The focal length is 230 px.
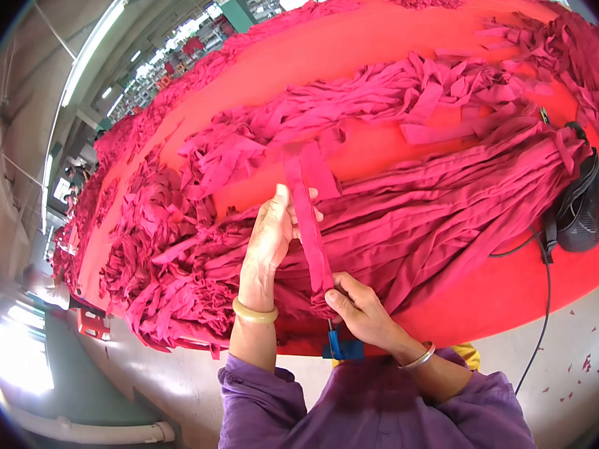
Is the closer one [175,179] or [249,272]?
[249,272]

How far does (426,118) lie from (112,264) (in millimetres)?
1171

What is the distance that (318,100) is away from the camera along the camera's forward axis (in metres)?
0.512

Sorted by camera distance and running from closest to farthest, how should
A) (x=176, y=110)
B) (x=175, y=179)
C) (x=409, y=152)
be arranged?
(x=409, y=152)
(x=175, y=179)
(x=176, y=110)

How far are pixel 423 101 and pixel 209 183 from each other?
1.947ft

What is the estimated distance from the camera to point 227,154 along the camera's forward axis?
1.982 feet

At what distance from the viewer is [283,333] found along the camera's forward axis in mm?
378

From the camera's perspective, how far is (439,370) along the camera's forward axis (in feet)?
0.726

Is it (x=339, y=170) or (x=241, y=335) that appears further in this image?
(x=339, y=170)

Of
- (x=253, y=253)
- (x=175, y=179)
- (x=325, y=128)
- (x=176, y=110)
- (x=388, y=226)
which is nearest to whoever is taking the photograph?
(x=253, y=253)

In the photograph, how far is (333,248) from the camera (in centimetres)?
36.0

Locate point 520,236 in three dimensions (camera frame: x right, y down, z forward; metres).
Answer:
(0.385, 0.022, 0.261)

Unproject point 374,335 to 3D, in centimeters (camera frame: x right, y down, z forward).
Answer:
(8.9, 13.3, 24.4)

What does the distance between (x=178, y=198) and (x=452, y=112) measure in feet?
2.690

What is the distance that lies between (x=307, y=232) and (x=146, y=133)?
6.325ft

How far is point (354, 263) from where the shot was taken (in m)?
0.357

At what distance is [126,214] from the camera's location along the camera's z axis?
905 mm

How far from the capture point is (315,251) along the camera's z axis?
281mm

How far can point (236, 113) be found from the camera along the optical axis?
72.0 centimetres

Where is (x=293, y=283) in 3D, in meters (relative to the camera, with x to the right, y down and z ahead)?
(-0.010, 0.100, 0.384)

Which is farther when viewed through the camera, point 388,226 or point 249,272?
point 388,226

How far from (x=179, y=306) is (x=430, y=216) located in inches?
21.37

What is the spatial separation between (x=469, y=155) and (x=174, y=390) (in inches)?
88.60
